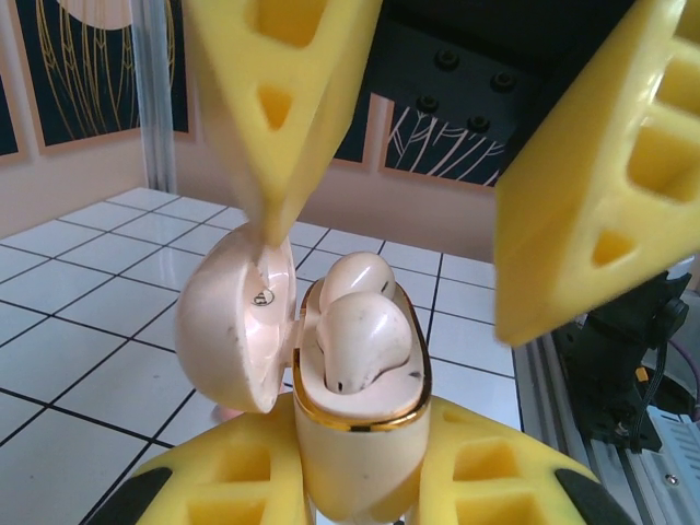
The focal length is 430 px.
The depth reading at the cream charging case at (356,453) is 60 mm.
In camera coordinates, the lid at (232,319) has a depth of 58 mm.
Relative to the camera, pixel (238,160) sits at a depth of 61 mm.
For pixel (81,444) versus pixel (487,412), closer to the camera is pixel (81,444).
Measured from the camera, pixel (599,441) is 400 mm away.
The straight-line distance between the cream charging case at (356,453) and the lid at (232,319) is 25 mm.
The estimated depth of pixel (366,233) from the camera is 824 mm.
